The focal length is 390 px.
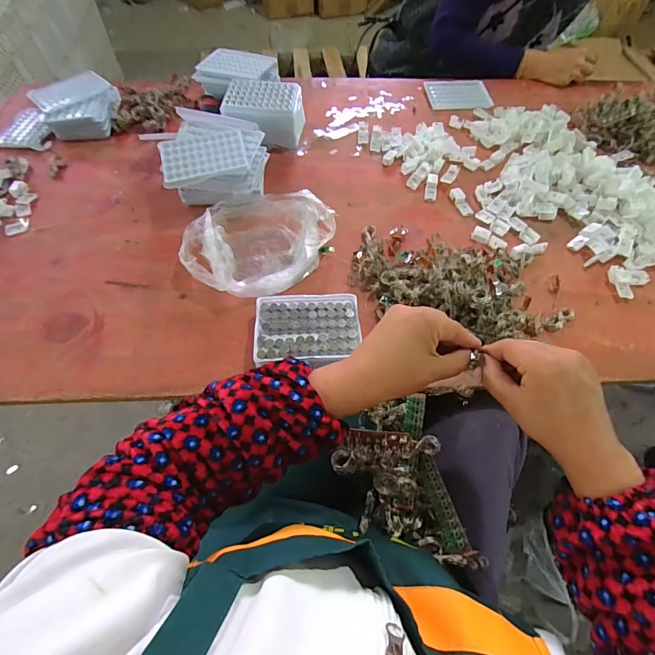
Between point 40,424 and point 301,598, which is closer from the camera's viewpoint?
point 301,598

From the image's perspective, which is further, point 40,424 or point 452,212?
point 40,424

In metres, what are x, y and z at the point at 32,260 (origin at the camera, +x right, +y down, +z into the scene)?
(-0.429, -0.097, 0.563)

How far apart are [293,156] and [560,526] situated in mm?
661

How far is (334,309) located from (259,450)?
226mm

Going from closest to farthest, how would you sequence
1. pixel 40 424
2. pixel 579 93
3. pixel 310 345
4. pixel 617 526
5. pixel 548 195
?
pixel 617 526, pixel 310 345, pixel 548 195, pixel 579 93, pixel 40 424

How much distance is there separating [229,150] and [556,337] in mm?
538

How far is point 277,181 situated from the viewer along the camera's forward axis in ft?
2.195

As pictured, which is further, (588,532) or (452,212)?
(452,212)

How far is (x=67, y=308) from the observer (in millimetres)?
528

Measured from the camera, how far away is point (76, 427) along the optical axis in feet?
3.410

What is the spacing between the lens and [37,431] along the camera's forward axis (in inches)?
38.56

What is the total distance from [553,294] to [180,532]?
54.5 cm

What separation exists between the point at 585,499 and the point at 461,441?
19.1 cm

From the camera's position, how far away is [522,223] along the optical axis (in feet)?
2.000

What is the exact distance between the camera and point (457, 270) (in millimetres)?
493

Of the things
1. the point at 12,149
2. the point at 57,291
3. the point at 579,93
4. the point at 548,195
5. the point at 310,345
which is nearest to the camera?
the point at 310,345

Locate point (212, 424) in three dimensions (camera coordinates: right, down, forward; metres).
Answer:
(-0.092, 0.078, 0.311)

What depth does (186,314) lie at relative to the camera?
53.2cm

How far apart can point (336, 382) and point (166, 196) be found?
0.497 metres

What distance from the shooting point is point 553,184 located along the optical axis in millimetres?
667

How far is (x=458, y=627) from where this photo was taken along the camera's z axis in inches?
9.90

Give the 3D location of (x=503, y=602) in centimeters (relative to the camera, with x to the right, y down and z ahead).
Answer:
(29.5, 46.2, 65.0)
